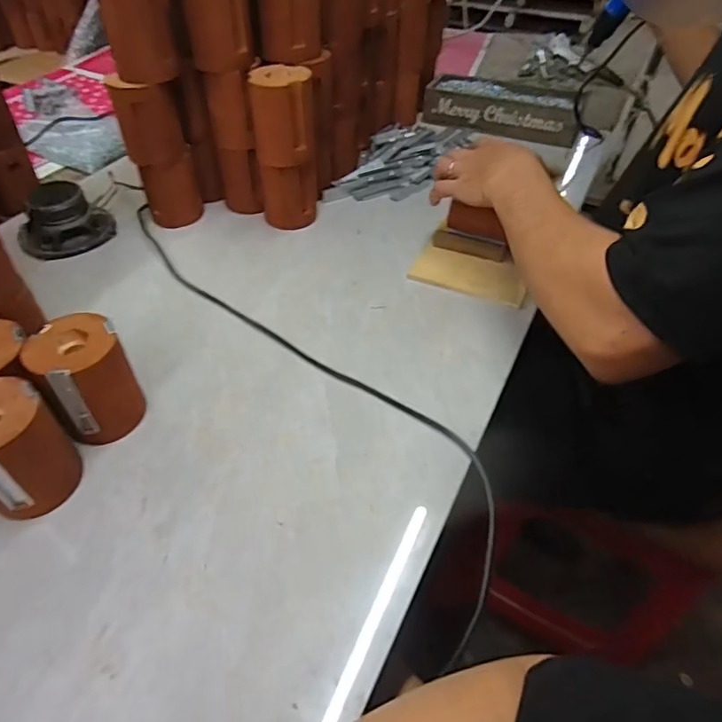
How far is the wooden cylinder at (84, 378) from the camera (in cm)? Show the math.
Edge pixels: (51, 320), (126, 436)
Actual size ≈ 12.9 cm
Size in pixels = sqrt((126 - 51)^2 + (436 - 320)^2) = 138 px
Focal length ≈ 520 px
Depth = focal length * actual size / size in pixels = 520 * 12.9 / 138 = 48.6 cm
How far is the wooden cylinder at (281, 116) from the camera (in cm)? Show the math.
Edge pixels: (278, 64), (283, 168)
Actual size ≈ 13.5 cm
Size in pixels = sqrt((283 - 278)^2 + (168 - 64)^2) = 104 px
Depth = focal length * actual size / size in pixels = 520 * 13.5 / 104 = 67.5 cm
